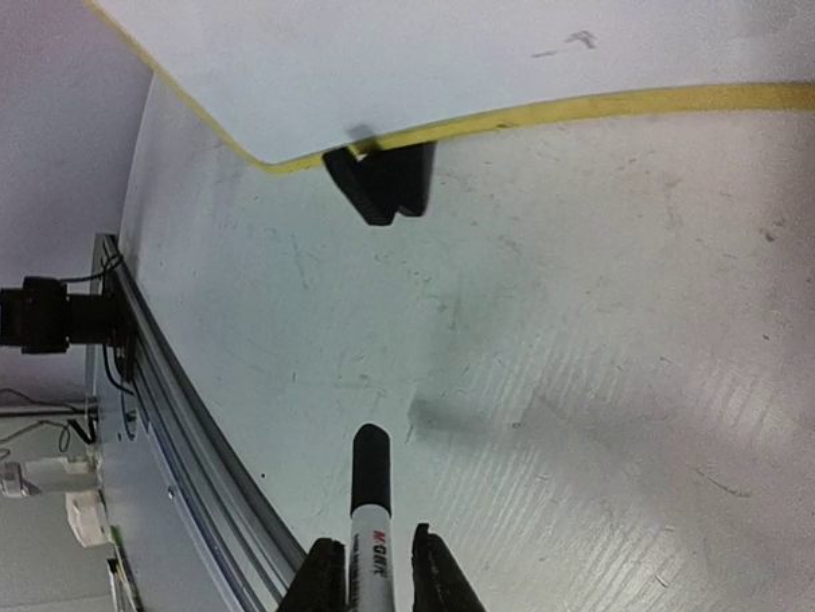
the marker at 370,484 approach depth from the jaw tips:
0.03 m
